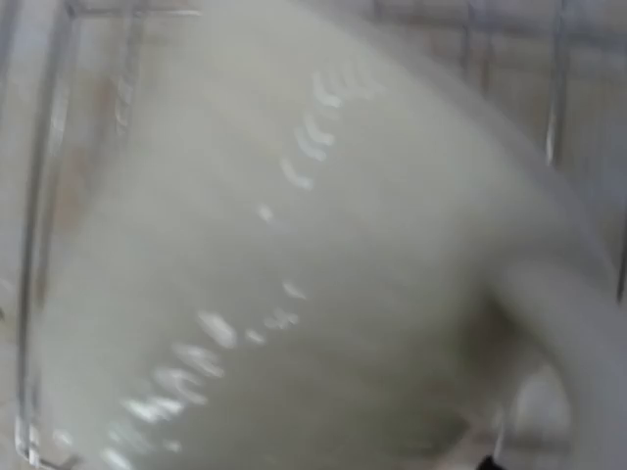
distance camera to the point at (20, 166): 224mm.
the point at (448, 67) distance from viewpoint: 177mm.
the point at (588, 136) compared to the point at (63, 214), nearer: The point at (588, 136).
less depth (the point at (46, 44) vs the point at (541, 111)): The point at (541, 111).
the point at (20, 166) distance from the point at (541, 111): 234mm.
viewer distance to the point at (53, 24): 220mm.
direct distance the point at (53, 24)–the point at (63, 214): 96mm.
